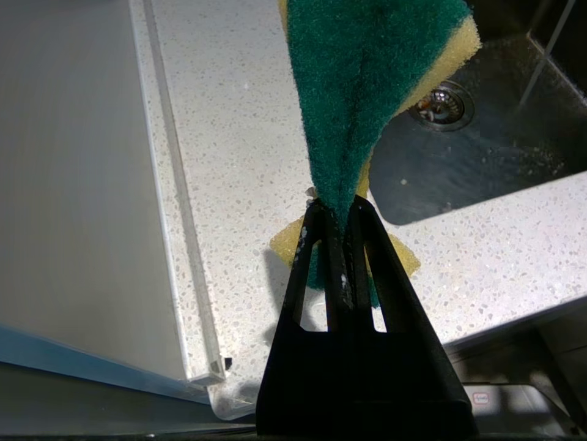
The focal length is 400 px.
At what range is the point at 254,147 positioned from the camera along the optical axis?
376 mm

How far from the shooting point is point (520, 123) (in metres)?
0.60

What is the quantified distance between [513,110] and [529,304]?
0.44 m

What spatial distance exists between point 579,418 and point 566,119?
604 millimetres

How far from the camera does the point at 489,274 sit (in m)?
0.29

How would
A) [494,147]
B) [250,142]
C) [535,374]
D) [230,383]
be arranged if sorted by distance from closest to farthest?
[230,383] < [250,142] < [494,147] < [535,374]

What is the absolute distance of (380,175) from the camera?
0.55 meters

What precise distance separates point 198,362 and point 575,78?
2.329ft

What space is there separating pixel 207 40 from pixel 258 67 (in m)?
0.07

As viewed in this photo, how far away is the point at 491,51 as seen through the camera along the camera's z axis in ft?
2.23

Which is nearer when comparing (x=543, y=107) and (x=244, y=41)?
(x=244, y=41)

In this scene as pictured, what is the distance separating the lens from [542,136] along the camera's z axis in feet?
1.94

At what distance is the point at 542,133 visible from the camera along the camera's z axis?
23.41 inches

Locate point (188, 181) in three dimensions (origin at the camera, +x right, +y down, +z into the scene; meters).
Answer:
(-0.095, -0.035, 0.361)

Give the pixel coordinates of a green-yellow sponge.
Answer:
(364, 79)

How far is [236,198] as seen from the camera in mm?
350

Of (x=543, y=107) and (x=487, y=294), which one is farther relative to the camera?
(x=543, y=107)

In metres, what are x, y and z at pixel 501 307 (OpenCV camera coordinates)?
(0.148, 0.062, 0.278)
